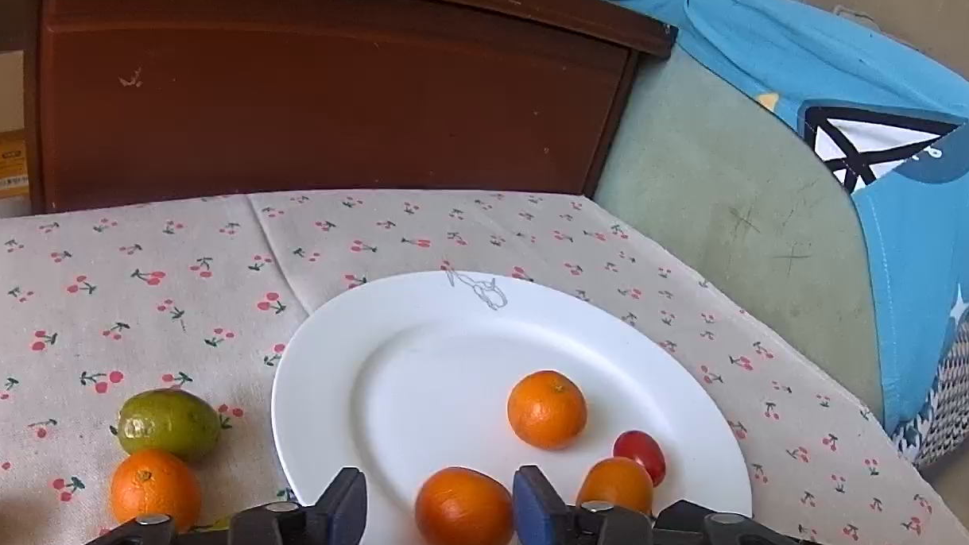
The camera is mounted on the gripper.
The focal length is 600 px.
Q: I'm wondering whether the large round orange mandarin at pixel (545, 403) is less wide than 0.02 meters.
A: No.
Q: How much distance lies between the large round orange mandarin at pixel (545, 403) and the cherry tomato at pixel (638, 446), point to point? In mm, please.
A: Approximately 43 millimeters.
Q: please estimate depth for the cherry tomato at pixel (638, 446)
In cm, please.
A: Approximately 22.7 centimeters.
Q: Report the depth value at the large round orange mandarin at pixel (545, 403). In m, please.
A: Approximately 0.228 meters.
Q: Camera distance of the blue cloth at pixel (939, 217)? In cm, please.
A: Approximately 25.0 centimeters.
